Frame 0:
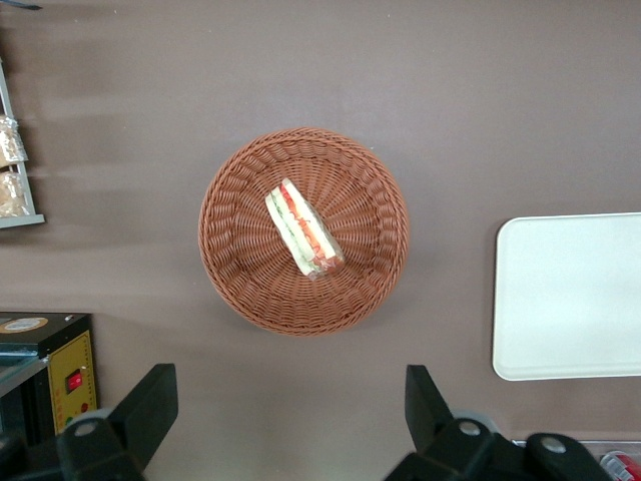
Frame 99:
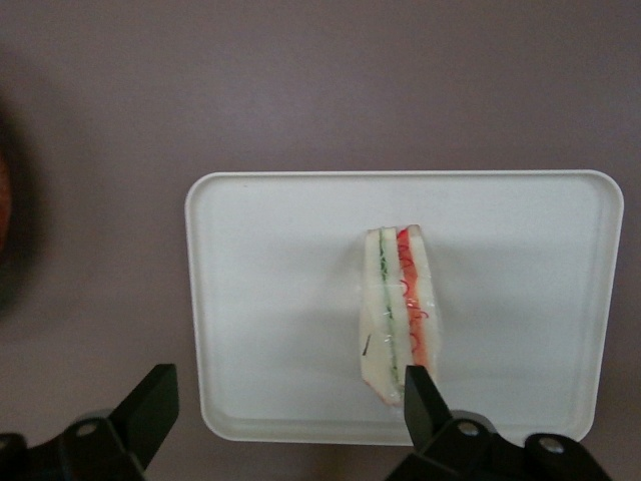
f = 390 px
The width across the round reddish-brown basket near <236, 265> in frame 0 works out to 29.0cm.
